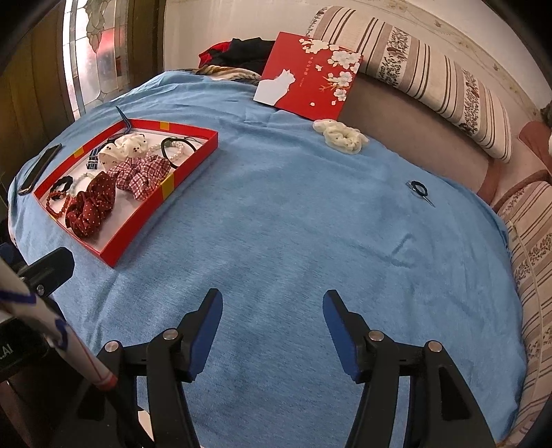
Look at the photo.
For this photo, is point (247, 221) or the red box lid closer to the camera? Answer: Point (247, 221).
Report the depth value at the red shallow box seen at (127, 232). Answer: Around 19.7 cm.
